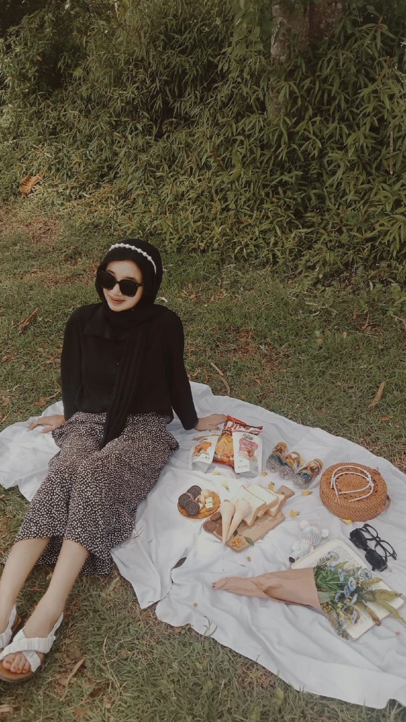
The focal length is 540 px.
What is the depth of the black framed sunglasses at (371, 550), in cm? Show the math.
Edge pixels: (355, 528), (386, 569)
Physical size ≈ 27.2 cm
Size in pixels = √((386 − 355)² + (569 − 528)²) = 51 px
Distance = focal length × physical size / size in pixels = 540 × 27.2 / 51 = 288.0 cm
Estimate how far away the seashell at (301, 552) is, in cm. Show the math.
Edge pixels: (289, 559), (312, 545)
Physical size ≈ 14.2 cm
Size in pixels = √((312 − 289)² + (559 − 545)²) = 27 px
Distance = focal length × physical size / size in pixels = 540 × 14.2 / 27 = 284.0 cm
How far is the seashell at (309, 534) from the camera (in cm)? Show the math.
Edge pixels: (313, 523), (313, 546)
Physical size ≈ 12.4 cm
Size in pixels = 546 − 523 = 23 px
Distance = focal length × physical size / size in pixels = 540 × 12.4 / 23 = 291.1 cm
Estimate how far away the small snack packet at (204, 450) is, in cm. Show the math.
Edge pixels: (213, 432), (203, 472)
Physical size ≈ 25.6 cm
Size in pixels = √((213 − 203)² + (472 − 432)²) = 41 px
Distance = focal length × physical size / size in pixels = 540 × 25.6 / 41 = 337.2 cm
